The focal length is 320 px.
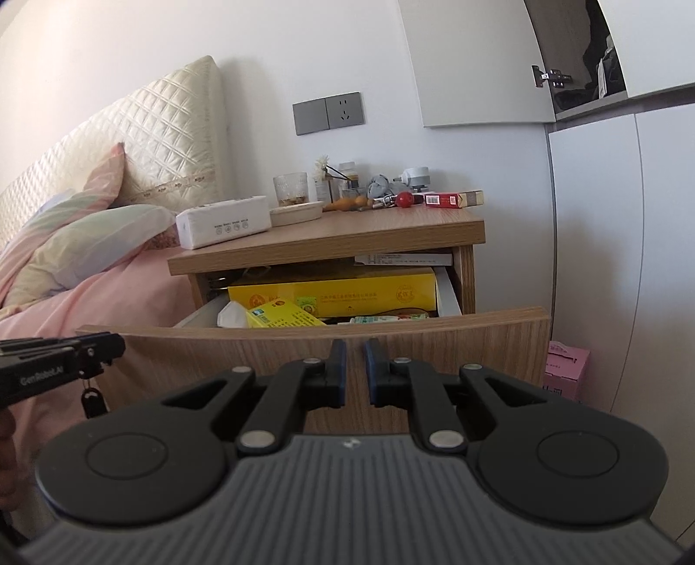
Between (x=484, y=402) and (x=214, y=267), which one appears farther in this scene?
(x=214, y=267)

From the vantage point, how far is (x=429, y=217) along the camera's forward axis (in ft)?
1.268

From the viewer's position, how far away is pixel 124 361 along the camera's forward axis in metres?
0.185

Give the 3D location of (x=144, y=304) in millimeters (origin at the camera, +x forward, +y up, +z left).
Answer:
(428, -55, 326)

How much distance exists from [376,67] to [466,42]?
0.792 ft

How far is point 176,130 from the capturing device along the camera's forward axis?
66.6 cm

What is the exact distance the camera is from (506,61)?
2.032 feet

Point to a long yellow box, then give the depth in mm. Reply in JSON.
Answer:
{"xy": [334, 291], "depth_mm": 405}

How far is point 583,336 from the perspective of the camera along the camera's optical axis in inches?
24.10

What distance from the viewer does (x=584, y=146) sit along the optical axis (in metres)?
0.513

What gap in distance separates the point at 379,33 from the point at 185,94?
0.521m

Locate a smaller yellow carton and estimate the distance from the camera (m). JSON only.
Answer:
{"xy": [285, 316], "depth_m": 0.339}

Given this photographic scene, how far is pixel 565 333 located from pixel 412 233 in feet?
2.186

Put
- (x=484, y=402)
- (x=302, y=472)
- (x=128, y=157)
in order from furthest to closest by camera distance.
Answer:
(x=128, y=157), (x=484, y=402), (x=302, y=472)

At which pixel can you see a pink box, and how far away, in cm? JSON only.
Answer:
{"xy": [567, 369], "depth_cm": 53.7}

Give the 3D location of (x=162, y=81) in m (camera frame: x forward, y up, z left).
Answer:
(0.657, 0.513, 0.520)

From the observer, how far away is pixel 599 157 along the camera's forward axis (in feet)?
1.533

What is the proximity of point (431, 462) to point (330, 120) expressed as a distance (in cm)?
81.3

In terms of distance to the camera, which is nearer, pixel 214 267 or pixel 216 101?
pixel 214 267

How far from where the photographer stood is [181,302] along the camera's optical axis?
512mm
